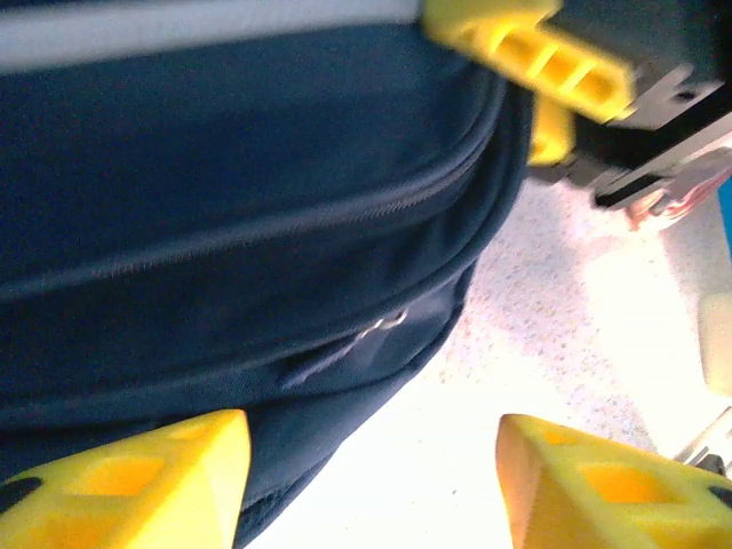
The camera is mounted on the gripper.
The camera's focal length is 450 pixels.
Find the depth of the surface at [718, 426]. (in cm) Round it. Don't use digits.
Forty-eight centimetres
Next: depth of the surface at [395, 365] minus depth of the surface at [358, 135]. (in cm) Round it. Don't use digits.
Four centimetres
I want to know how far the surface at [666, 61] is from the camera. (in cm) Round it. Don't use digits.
Eleven centimetres
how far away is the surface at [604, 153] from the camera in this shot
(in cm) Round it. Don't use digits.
Fifteen centimetres
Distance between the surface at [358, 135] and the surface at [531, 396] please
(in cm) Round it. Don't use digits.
Twenty-seven centimetres
